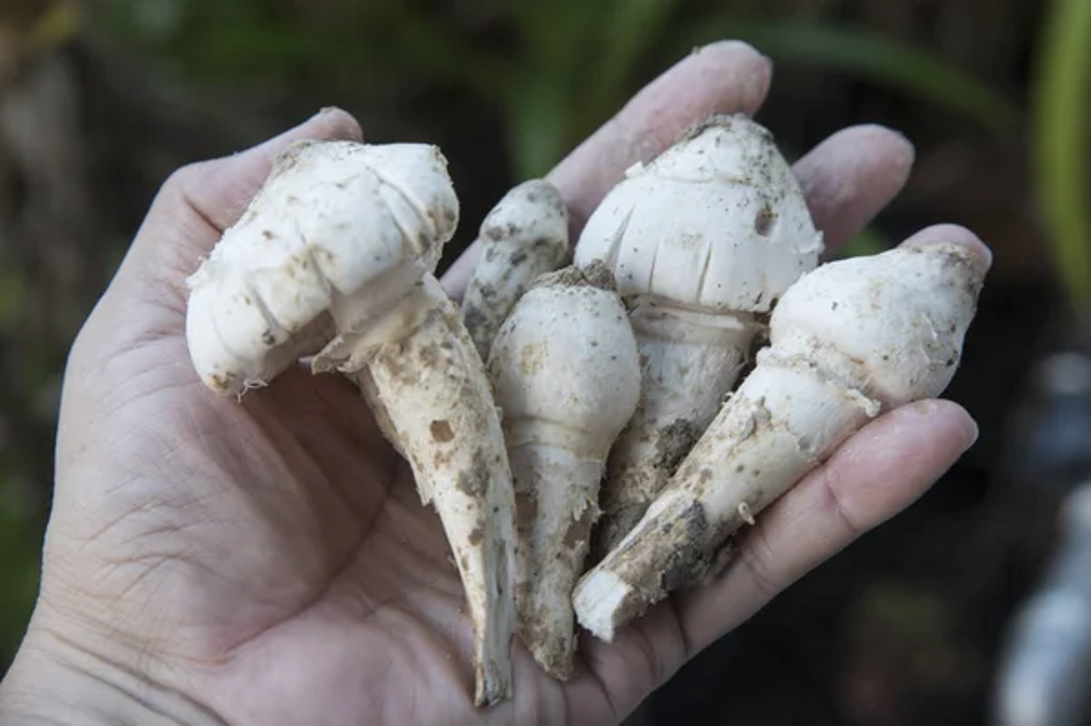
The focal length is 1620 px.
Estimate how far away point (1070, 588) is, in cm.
37.2
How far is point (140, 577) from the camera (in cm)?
26.4
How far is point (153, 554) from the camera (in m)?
0.27
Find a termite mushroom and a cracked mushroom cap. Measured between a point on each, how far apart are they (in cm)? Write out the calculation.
Termite mushroom: pixel (373, 333), depth ≈ 26.4 cm
Cracked mushroom cap: pixel (317, 255), depth ≈ 24.7 cm
Difference across the image ≈ 1.3 cm
Depth difference = 26.4 - 24.7 = 1.7 cm
Total distance = sqrt(difference across the image^2 + depth difference^2) = sqrt(1.3^2 + 1.7^2) = 2.1 cm
